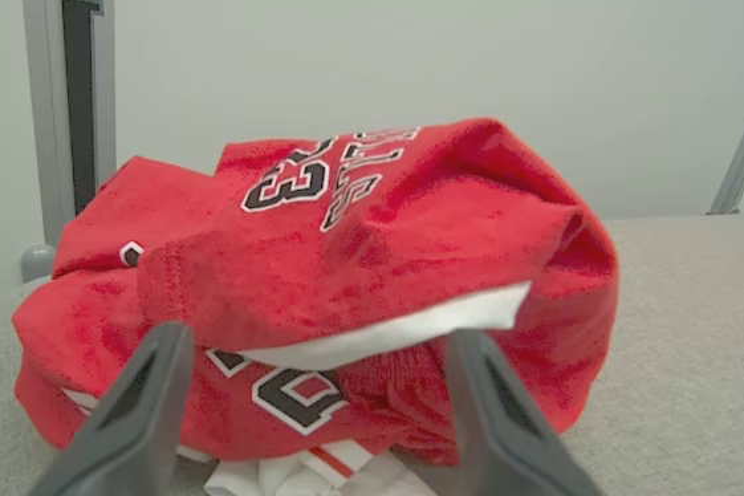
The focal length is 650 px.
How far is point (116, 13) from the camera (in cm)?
58.9
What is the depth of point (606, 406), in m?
0.314
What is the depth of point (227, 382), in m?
0.219
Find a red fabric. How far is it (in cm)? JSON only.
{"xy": [344, 231], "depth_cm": 17.8}
